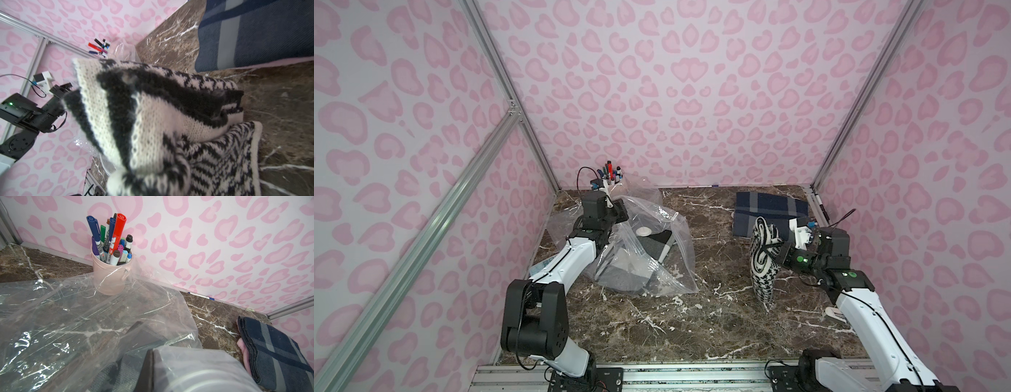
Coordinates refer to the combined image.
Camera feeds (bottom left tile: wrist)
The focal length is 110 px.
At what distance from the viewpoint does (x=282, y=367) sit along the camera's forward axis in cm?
36.2

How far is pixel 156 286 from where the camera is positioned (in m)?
0.417

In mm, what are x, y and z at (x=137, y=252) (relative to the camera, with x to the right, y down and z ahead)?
(-53, -129, 362)

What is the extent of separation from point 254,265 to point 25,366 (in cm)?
67.3

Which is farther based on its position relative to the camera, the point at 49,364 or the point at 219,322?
the point at 219,322

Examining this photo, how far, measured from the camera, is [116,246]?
8.75 inches

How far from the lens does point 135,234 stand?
32.1cm

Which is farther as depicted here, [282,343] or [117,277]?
[282,343]

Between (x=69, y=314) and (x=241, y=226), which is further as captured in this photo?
(x=241, y=226)

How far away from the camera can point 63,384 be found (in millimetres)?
200

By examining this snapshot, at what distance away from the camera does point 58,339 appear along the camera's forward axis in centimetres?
22.6

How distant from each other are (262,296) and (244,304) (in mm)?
82

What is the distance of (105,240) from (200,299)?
0.413m

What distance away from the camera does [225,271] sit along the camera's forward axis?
1.389 ft

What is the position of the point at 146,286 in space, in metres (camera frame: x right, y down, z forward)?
(-0.024, -0.026, 0.399)

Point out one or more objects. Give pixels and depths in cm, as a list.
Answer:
- folded navy plaid blanket (275, 348): 39.3 cm

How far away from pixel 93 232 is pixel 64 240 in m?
0.227

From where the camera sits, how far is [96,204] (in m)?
0.266
